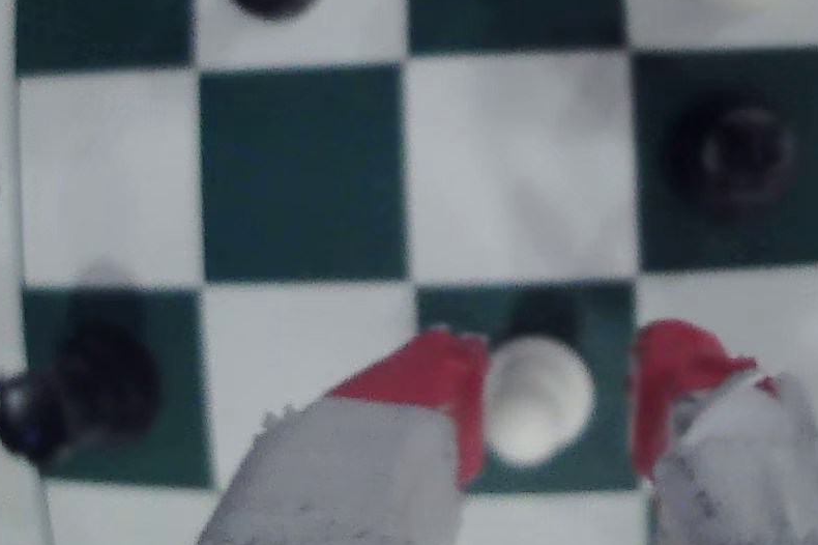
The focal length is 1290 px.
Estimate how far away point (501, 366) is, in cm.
19.6
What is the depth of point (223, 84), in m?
0.209
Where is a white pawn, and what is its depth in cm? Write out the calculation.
Pixel: (538, 377)
Edge pixels: (539, 337), (539, 464)
Apparent size = 464 - 337 = 127 px
Physical size ≈ 2.0 cm
Depth = focal length × physical size / apparent size = 1290 × 2.0 / 127 = 20.3 cm
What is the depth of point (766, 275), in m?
0.200
